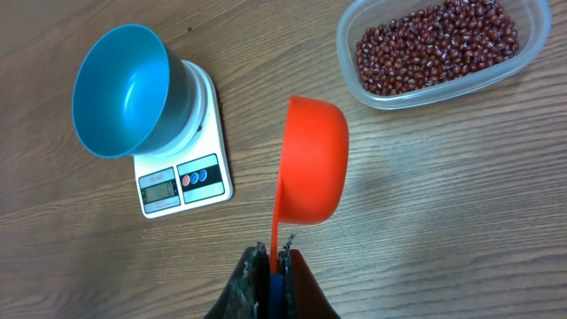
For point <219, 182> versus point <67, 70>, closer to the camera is point <219, 182>.
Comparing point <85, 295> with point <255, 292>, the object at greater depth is point <85, 295>.
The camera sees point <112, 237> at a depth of 458 mm.
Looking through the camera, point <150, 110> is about 408 mm away.
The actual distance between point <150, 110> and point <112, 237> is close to 218 mm.
